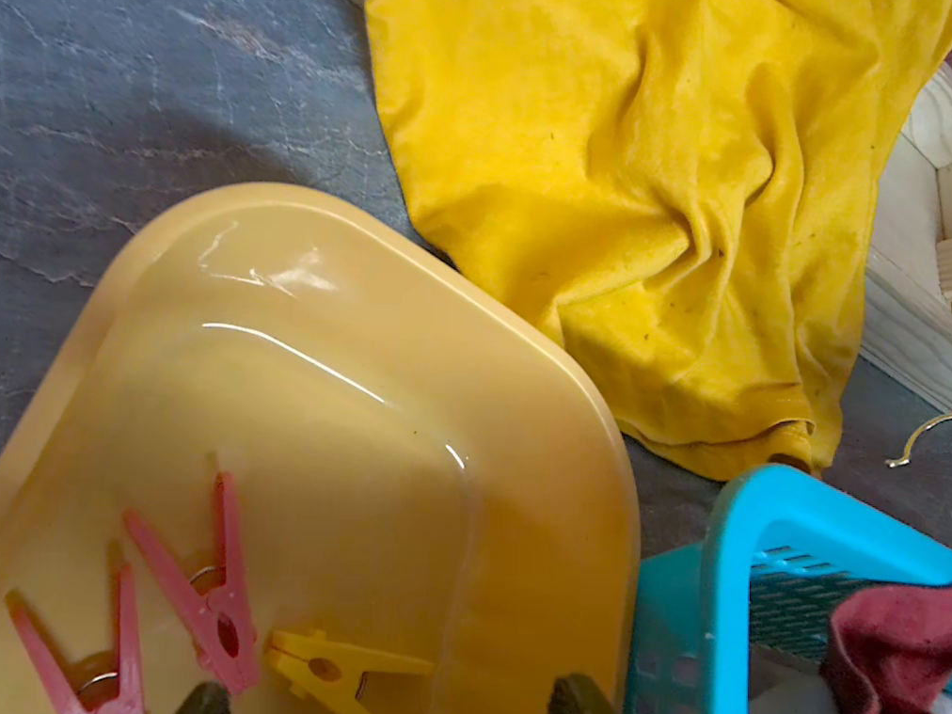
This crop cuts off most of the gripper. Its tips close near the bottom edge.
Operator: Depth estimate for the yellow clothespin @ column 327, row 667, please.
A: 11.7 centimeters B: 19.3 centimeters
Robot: B
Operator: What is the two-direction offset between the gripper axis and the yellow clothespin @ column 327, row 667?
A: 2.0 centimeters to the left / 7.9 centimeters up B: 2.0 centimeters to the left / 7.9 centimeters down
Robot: B
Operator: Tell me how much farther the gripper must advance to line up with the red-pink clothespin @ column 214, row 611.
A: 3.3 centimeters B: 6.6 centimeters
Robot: B
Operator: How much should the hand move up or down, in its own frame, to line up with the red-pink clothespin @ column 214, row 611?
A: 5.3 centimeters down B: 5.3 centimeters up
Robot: A
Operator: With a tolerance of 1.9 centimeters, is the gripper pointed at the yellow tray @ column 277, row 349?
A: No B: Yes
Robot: A
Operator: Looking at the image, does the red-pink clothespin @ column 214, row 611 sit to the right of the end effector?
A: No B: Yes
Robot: A
